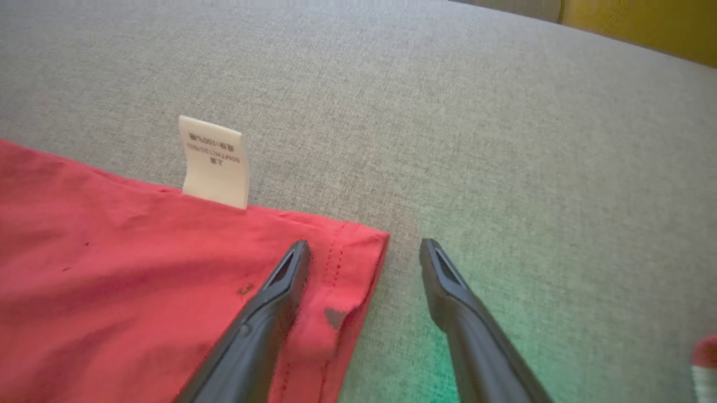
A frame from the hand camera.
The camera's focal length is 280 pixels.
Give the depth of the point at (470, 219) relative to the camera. approximately 13cm
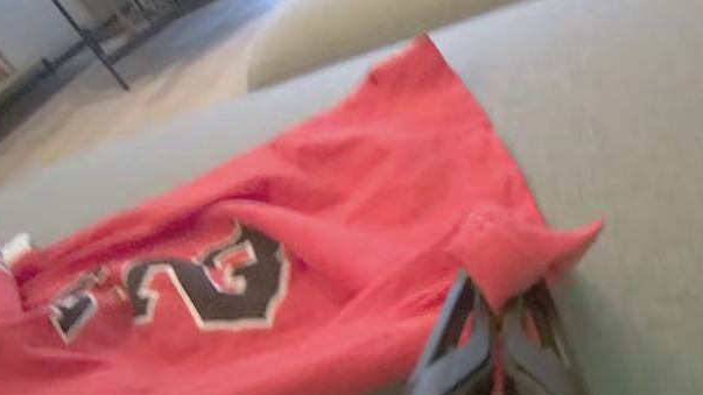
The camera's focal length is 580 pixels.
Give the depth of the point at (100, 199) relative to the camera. approximately 42cm
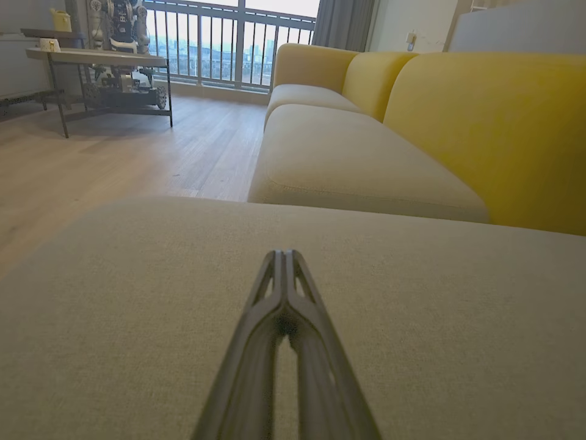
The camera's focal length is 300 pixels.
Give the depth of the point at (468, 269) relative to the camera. approximately 36cm
